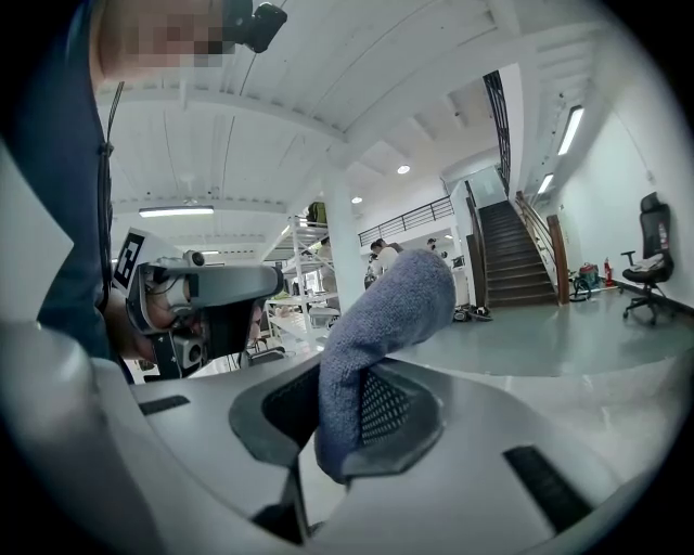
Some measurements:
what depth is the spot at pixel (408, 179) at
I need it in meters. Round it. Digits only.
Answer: 6.9
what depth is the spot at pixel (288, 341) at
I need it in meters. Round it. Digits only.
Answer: 2.6
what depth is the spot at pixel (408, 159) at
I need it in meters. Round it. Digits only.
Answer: 6.4
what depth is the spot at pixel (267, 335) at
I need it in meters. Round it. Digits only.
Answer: 3.2
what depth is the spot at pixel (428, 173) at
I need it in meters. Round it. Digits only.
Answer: 6.2
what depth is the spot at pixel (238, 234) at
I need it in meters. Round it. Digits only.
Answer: 3.9
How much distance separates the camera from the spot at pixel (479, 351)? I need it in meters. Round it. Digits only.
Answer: 1.2
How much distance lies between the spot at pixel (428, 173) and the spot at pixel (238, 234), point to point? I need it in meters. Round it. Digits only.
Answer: 7.8
